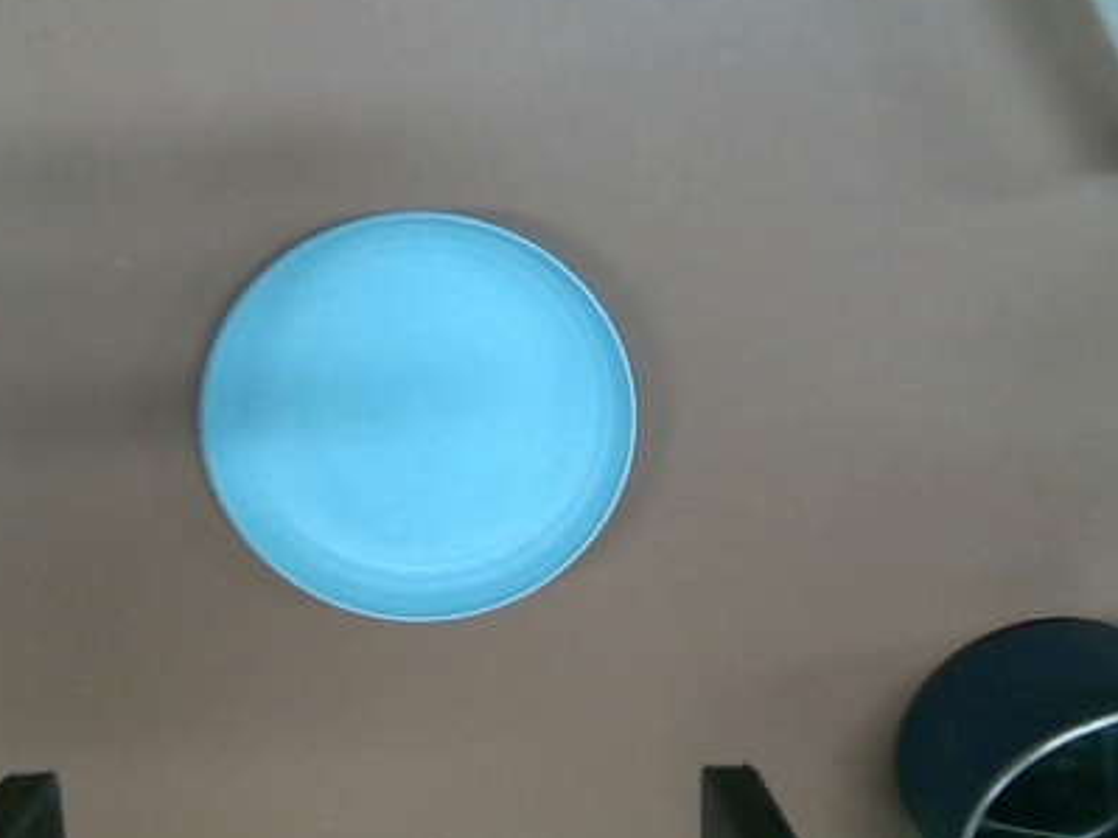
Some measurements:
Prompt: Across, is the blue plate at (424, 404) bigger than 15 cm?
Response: Yes

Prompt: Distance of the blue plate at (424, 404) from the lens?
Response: About 51.9 cm

